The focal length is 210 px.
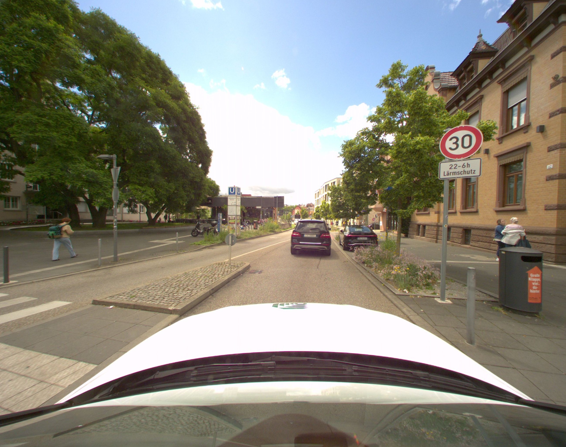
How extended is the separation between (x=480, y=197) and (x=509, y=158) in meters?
2.40

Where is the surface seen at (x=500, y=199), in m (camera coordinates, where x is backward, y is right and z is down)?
(-9.93, 10.40, -1.14)

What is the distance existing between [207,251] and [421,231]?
1705cm

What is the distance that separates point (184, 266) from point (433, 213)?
17373 mm

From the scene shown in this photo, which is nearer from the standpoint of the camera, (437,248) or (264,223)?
(437,248)

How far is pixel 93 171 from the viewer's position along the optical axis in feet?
40.8

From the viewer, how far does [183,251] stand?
10.7 meters

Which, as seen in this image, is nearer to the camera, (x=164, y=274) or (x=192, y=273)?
(x=192, y=273)

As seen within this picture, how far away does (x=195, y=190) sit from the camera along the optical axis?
20.8m

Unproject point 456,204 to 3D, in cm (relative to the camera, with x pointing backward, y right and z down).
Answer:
(-1328, 1104, -118)

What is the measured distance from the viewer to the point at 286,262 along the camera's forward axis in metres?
8.02

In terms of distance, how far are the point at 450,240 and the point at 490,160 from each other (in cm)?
560

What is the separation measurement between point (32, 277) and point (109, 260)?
7.83 feet

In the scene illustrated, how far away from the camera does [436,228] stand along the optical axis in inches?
607

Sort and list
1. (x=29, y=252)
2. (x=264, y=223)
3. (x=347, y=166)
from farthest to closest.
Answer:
(x=264, y=223)
(x=29, y=252)
(x=347, y=166)

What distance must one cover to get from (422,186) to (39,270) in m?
11.6

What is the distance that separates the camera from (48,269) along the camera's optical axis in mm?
6756

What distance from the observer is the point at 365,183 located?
25.7ft

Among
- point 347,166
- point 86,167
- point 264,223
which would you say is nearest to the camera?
point 347,166

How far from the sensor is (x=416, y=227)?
18.8 m

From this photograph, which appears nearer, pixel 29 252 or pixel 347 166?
pixel 347 166

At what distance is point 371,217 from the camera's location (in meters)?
47.8

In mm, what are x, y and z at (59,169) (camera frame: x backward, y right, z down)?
(-11857, -12252, -2949)
